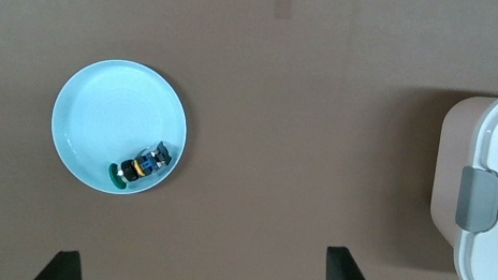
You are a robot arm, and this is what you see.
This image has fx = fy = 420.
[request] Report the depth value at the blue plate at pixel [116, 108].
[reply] 576 mm
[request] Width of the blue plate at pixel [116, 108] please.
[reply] 186 mm
